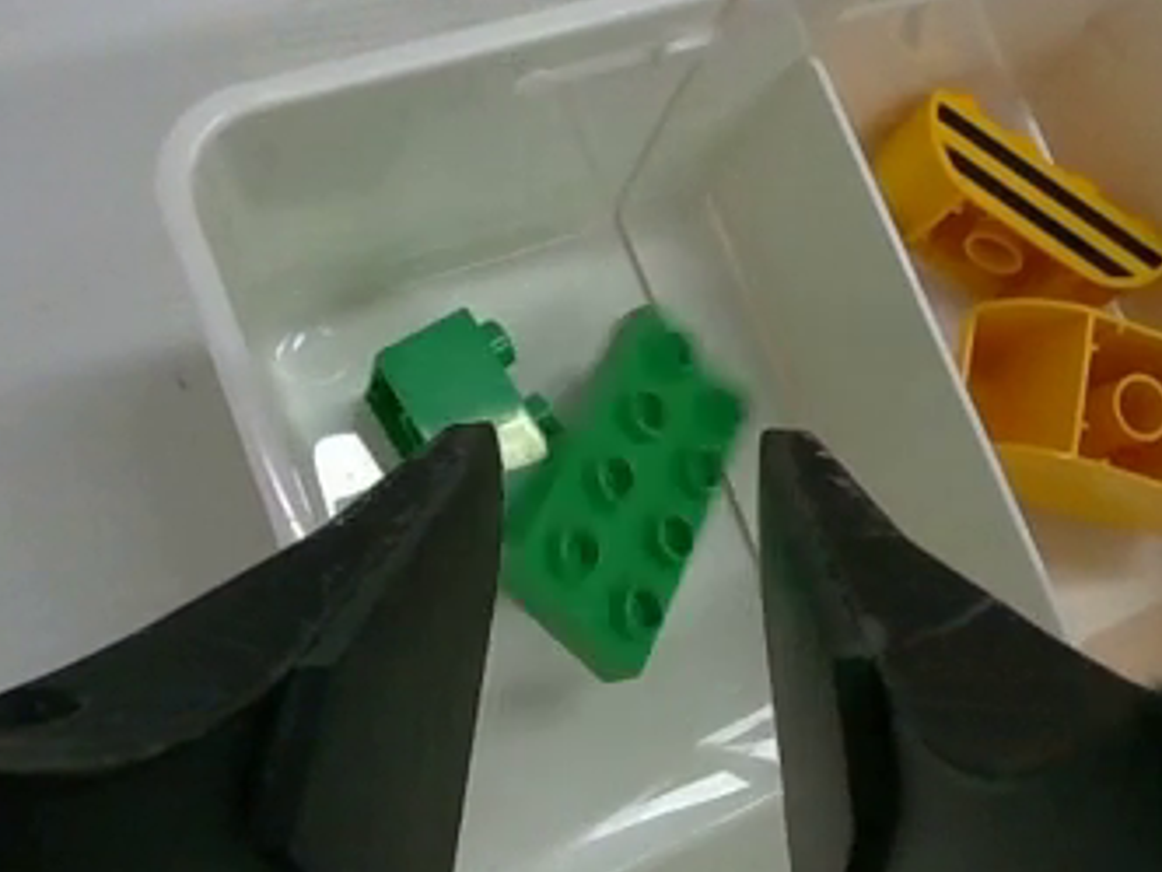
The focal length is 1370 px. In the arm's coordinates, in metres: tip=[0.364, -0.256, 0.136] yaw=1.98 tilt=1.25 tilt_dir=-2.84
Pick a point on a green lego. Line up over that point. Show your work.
Green lego: pixel (603, 520)
Going straight down, the gripper lands at: (520, 574)
Error right in the image ≈ 0.015 m
Error up in the image ≈ 0.010 m
Image right, in the arm's axes = (cos(yaw), sin(yaw)) = (cos(1.98), sin(1.98)) = (-0.398, 0.917)
Image up, in the arm's axes = (-sin(yaw), cos(yaw)) = (-0.917, -0.398)
Move = error right × image right + error up × image up = 0.015 × (-0.398, 0.917) + 0.010 × (-0.917, -0.398) = (-0.015, 0.010) m
New position = tip + move = (0.364, -0.256) + (-0.015, 0.010) = (0.349, -0.246) m
Length of the move = √((-0.015)² + 0.010²) = 0.018 m
Already lined up (within 0.02 m)? 0.018 < 0.02, so yes
